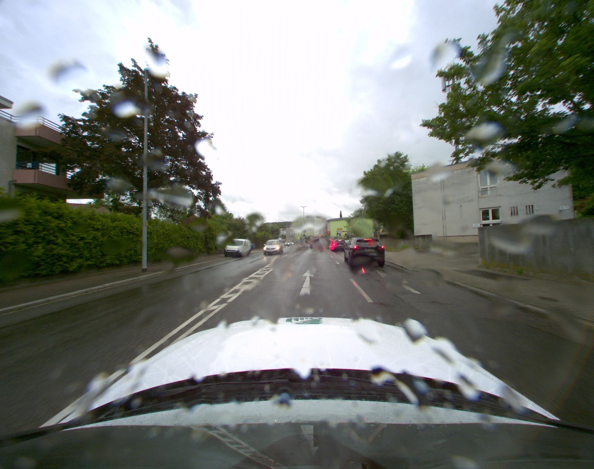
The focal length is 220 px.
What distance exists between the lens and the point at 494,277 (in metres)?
7.41

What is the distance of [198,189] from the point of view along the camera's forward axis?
63.6ft

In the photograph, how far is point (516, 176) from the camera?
37.3 ft

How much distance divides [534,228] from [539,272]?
1396 millimetres

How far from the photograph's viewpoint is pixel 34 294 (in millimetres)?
6664

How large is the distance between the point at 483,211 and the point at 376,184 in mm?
13586

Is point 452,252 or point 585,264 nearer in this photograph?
point 585,264

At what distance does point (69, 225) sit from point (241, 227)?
26204 millimetres

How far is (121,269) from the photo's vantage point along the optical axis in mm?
11761

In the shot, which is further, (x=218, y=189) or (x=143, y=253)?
(x=218, y=189)

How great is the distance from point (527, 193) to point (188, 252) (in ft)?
101

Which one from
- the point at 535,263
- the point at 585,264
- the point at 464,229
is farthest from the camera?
the point at 464,229

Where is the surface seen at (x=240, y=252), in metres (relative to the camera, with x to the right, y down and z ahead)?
(-5.71, 1.77, 21.03)

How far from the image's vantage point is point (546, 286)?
5.94 metres

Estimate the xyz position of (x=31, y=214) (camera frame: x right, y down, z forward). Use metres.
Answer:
(-9.63, -0.67, 7.95)

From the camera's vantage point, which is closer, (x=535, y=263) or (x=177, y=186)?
(x=535, y=263)

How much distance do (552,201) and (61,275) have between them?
33.9 meters

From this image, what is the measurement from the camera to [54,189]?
14.4 metres

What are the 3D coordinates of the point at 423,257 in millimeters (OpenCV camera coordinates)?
(7943, 1594, 14426)

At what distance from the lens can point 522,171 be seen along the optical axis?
1104 centimetres

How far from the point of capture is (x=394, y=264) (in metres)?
12.6

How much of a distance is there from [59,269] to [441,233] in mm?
30850

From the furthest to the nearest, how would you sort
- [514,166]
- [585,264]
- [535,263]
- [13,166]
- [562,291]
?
[13,166], [514,166], [535,263], [585,264], [562,291]
